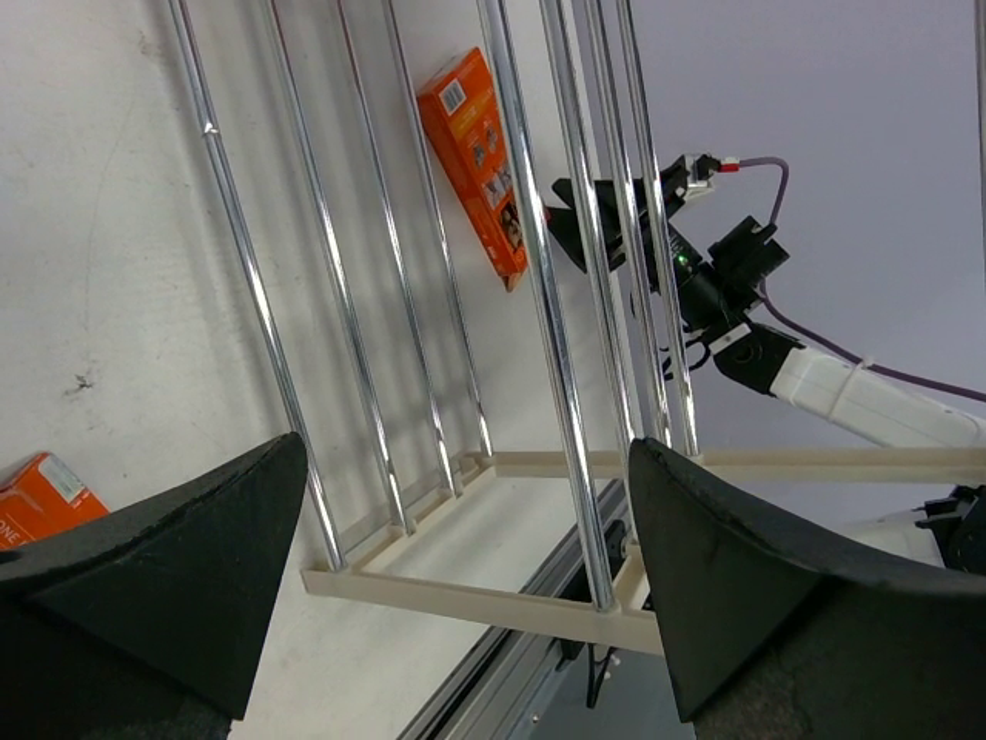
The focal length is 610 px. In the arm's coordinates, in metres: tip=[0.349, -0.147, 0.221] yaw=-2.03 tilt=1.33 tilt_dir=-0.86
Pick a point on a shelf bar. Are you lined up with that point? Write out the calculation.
Shelf bar: pixel (275, 347)
Where the gripper would land if lowered vertically: (80, 467)
Offset right in the picture ≈ 0.077 m
Offset up in the picture ≈ 0.068 m
Picture right, in the arm's axes = (cos(yaw), sin(yaw)) = (cos(-2.03), sin(-2.03)) = (-0.443, -0.896)
Picture up, in the arm's axes = (-sin(yaw), cos(yaw)) = (0.896, -0.443)
Move = offset right × picture right + offset up × picture up = 0.077 × (-0.443, -0.896) + 0.068 × (0.896, -0.443) = (0.027, -0.099) m
Goal = tip + move = (0.349, -0.147) + (0.027, -0.099) = (0.376, -0.246) m
Length of the move = √(0.027² + (-0.099)²) = 0.103 m
Lined up (within 0.02 m)? 0.103 ≥ 0.02, so no
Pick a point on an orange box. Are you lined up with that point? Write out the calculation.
Orange box: pixel (456, 104)
Where the gripper would land if lowered vertically: (80, 467)
Offset right in the picture ≈ 0.223 m
Offset up in the picture ≈ 0.305 m
Picture right, in the arm's axes = (cos(yaw), sin(yaw)) = (cos(-2.03), sin(-2.03)) = (-0.443, -0.896)
Picture up, in the arm's axes = (-sin(yaw), cos(yaw)) = (0.896, -0.443)
Move = offset right × picture right + offset up × picture up = 0.223 × (-0.443, -0.896) + 0.305 × (0.896, -0.443) = (0.174, -0.335) m
Goal = tip + move = (0.349, -0.147) + (0.174, -0.335) = (0.523, -0.482) m
Length of the move = √(0.174² + (-0.335)²) = 0.377 m
Lined up (within 0.02 m)? 0.377 ≥ 0.02, so no
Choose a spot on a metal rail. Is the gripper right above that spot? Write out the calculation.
Metal rail: pixel (330, 245)
Where the gripper would land if lowered vertically: (80, 467)
Offset right in the picture ≈ 0.109 m
Offset up in the picture ≈ 0.139 m
Picture right, in the arm's axes = (cos(yaw), sin(yaw)) = (cos(-2.03), sin(-2.03)) = (-0.443, -0.896)
Picture up, in the arm's axes = (-sin(yaw), cos(yaw)) = (0.896, -0.443)
Move = offset right × picture right + offset up × picture up = 0.109 × (-0.443, -0.896) + 0.139 × (0.896, -0.443) = (0.076, -0.159) m
Goal = tip + move = (0.349, -0.147) + (0.076, -0.159) = (0.425, -0.306) m
Length of the move = √(0.076² + (-0.159)²) = 0.176 m
Lined up (within 0.02 m)? 0.176 ≥ 0.02, so no
